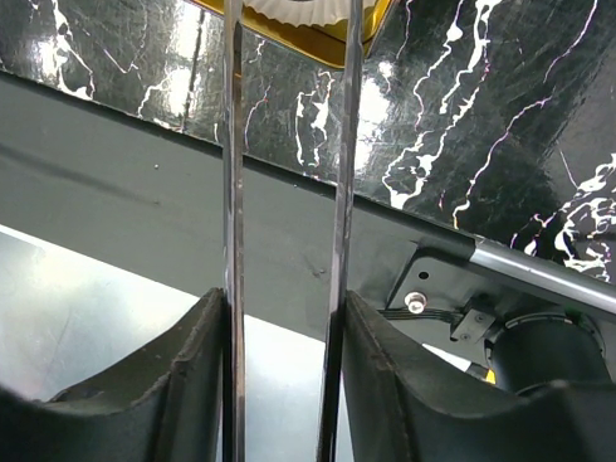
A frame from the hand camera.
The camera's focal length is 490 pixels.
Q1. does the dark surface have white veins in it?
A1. Yes, white marble-style veins.

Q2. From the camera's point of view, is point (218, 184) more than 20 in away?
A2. no

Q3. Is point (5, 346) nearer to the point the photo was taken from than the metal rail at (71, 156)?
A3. no

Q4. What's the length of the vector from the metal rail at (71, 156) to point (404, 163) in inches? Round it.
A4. 9 in or so.

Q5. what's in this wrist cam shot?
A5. Two long shiny gripper fingers reach over a grey frame edge toward a black marbled surface, with a yellow-rimmed object at the top and a dark cylindrical part at lower right.

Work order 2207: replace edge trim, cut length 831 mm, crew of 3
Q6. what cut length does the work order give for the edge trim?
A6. The cut length is 831 mm.

